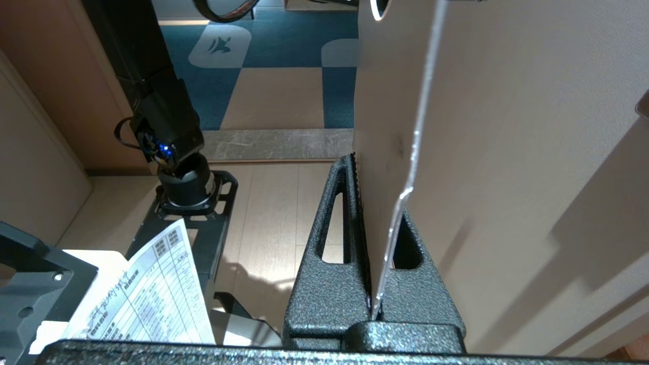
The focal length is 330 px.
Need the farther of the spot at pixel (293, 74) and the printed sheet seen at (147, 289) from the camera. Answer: the spot at pixel (293, 74)
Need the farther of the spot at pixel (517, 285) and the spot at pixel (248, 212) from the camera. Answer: the spot at pixel (248, 212)
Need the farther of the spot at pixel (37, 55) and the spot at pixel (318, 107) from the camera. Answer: the spot at pixel (318, 107)
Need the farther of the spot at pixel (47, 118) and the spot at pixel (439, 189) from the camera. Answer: the spot at pixel (47, 118)
